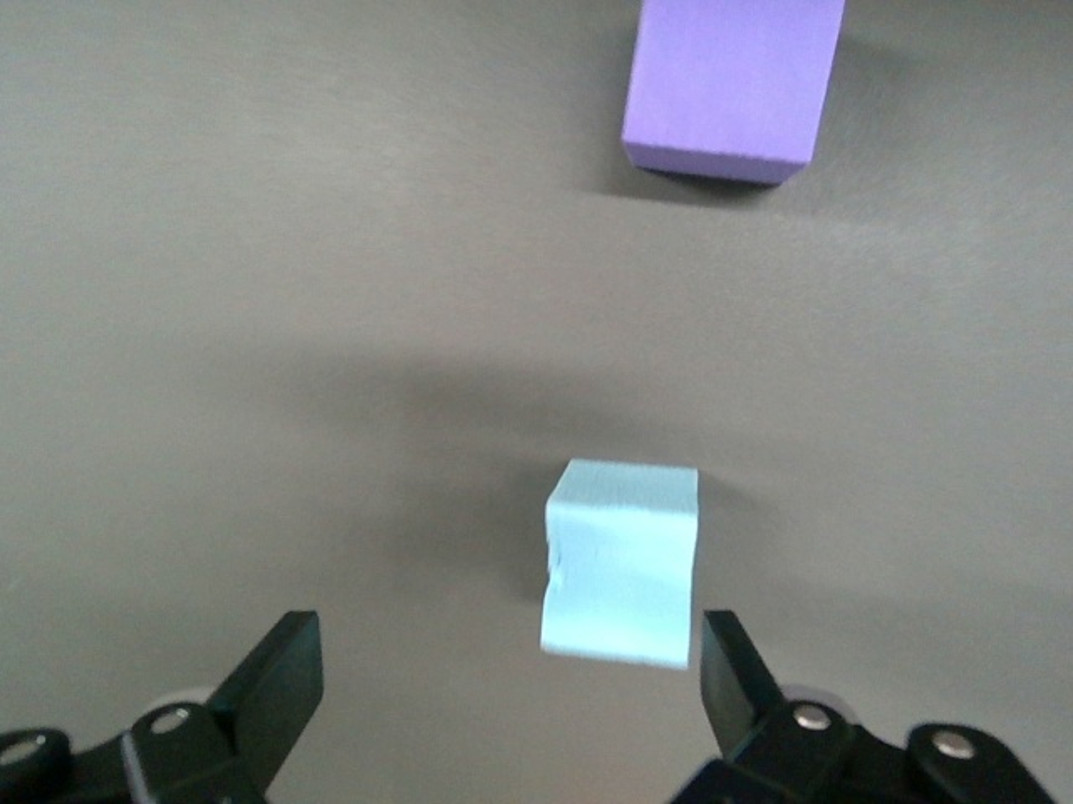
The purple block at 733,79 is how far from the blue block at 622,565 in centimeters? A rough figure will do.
about 17 cm
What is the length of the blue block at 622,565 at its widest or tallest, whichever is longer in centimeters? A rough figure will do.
about 8 cm
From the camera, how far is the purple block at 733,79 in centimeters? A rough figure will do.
about 21 cm
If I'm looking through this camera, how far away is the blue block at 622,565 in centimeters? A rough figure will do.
about 24 cm
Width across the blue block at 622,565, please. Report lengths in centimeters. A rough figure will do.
about 5 cm
